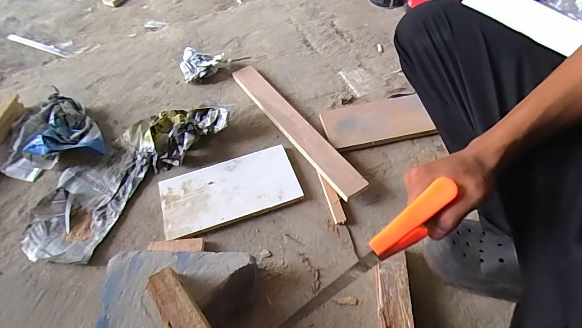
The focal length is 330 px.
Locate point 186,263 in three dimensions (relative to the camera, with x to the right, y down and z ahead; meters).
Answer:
(-0.167, 0.159, 0.520)

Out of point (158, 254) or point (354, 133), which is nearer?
point (158, 254)

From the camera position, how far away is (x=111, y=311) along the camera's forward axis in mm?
482

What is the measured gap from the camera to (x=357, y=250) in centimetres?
60.0

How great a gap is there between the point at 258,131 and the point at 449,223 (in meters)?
0.524

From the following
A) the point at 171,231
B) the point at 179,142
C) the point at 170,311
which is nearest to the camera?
the point at 170,311

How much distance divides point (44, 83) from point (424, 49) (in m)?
0.915

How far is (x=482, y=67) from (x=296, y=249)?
41.2cm

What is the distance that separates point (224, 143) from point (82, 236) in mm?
331

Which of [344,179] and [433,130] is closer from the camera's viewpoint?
[344,179]

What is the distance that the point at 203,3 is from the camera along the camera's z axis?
1109mm

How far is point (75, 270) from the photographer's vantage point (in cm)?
58.8

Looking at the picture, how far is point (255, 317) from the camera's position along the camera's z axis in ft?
1.754

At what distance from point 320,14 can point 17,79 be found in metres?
0.878

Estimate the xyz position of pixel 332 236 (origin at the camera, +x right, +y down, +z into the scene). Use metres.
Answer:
(0.078, 0.136, 0.616)

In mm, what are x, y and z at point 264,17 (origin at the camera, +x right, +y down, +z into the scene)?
(-85, -461, 1025)

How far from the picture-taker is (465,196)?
12.05 inches

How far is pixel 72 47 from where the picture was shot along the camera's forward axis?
99.8cm

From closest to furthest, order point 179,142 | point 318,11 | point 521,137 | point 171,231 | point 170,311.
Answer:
1. point 521,137
2. point 170,311
3. point 171,231
4. point 179,142
5. point 318,11

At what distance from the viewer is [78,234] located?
624 mm

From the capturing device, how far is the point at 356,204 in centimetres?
64.8

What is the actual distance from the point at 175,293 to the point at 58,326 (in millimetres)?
259

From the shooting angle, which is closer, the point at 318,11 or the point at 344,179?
the point at 344,179
